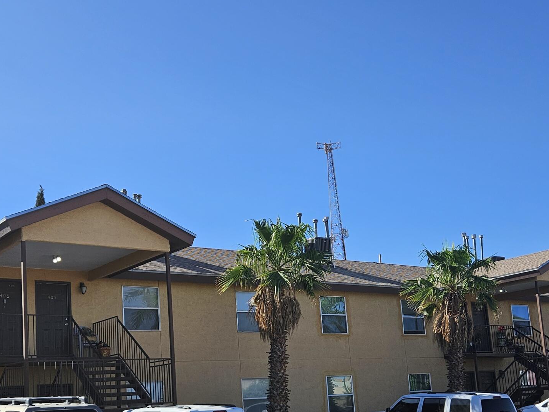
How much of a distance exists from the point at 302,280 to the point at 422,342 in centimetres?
803

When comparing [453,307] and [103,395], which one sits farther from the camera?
[453,307]

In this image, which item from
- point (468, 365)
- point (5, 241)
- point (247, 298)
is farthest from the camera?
point (468, 365)

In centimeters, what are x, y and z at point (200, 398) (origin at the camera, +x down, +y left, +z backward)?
(557, 213, -2039)

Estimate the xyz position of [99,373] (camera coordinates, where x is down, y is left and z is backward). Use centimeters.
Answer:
(403, 420, -1687)

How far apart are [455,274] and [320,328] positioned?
4601 millimetres

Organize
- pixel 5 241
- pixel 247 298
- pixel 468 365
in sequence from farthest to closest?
1. pixel 468 365
2. pixel 247 298
3. pixel 5 241

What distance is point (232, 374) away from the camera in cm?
2126

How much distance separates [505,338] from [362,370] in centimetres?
638

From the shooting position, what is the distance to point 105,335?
18850 mm

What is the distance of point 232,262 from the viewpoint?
24.8 m

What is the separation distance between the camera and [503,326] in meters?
26.4

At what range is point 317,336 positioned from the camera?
2331cm

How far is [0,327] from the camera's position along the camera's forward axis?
17.2m

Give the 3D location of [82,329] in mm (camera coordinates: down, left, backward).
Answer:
(3201, 4991, -18300)

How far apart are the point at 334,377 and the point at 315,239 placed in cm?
625

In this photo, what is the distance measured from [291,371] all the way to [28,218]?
1037 centimetres

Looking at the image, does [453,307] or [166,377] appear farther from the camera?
[453,307]

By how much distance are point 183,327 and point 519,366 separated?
14.5 m

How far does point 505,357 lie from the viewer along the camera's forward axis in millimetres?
27475

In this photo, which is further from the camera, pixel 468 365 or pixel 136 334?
pixel 468 365

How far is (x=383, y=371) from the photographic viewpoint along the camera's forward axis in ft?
80.8

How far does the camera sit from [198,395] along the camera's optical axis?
20409 millimetres
